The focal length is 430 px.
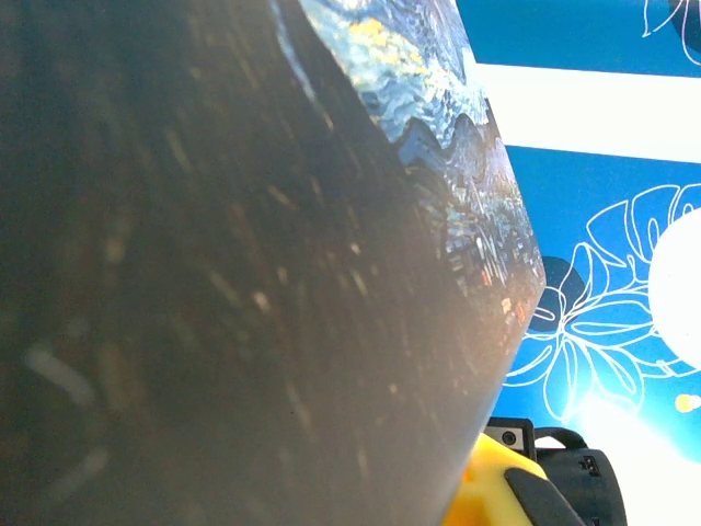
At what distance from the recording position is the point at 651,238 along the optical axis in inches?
23.60

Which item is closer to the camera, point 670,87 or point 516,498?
point 516,498

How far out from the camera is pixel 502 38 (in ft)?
2.019

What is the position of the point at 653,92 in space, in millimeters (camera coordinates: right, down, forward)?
(417, -232, 589)

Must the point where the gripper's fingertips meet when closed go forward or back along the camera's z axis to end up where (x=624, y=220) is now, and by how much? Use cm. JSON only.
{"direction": "forward", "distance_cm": 51.0}

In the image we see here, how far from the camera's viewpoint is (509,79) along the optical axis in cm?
61.7

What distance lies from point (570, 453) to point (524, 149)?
1.552 ft

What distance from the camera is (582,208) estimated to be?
61.1 centimetres

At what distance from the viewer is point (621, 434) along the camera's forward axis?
61.8 cm

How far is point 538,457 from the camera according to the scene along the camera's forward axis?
0.824 feet

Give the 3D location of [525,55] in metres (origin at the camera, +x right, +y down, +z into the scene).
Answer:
(0.249, -0.294, 0.612)

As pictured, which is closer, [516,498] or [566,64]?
[516,498]

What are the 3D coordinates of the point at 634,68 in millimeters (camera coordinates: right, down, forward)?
(392, -266, 591)

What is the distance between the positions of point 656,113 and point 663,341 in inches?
12.55

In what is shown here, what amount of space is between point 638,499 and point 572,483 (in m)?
0.535

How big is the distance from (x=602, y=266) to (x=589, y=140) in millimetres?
180

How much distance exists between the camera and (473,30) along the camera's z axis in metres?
0.621

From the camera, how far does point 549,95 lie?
610 millimetres

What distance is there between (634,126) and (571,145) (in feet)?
0.284

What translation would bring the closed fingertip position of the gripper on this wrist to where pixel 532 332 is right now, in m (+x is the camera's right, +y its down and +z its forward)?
(0.265, 0.071, 0.538)

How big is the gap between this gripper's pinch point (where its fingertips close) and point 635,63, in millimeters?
703

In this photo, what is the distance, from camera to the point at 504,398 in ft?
2.106

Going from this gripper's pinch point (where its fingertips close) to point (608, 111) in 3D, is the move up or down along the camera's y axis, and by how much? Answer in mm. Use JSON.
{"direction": "up", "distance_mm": 244}

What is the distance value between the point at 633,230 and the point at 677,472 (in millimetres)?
351
